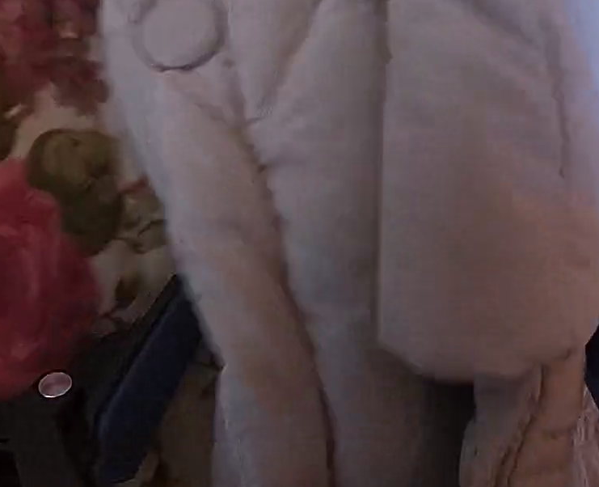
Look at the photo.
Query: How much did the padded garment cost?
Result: The photo can't tell me that.
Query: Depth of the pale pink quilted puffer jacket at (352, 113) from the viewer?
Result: 8.6 centimeters.
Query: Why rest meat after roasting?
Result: So it keeps its juices
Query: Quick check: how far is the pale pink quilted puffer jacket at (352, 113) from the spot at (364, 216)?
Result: 1.8 centimeters.
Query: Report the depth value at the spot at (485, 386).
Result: 8.4 centimeters.
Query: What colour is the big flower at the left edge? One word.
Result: Pink
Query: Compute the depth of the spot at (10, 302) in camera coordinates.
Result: 8.5 centimeters.
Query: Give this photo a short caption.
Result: Pale padded jacket beside floral fabric
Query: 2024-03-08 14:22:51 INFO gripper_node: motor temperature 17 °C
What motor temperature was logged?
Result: The logged motor temperature was 17 °C.
